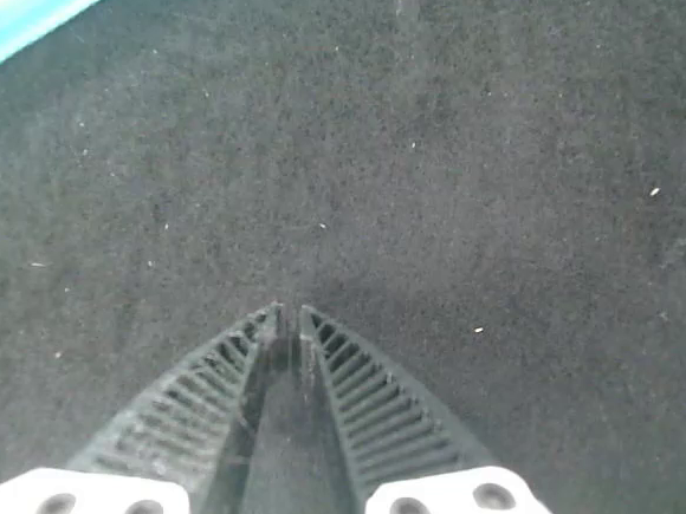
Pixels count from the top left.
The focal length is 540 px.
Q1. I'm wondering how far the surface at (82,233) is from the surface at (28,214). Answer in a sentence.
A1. The straight-line distance between the surface at (28,214) and the surface at (82,233) is 0.017 m.

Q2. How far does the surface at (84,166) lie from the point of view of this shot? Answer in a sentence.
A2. From the viewpoint of this photo, the surface at (84,166) is 0.154 m away.

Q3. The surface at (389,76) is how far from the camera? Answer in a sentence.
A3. Measured from the camera, the surface at (389,76) is 0.155 m away.

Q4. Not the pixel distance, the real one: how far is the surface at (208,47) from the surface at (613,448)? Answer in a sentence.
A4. The distance from the surface at (208,47) to the surface at (613,448) is 0.159 m.

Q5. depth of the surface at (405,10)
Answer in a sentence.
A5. In camera coordinates, the surface at (405,10) has a depth of 0.156 m.

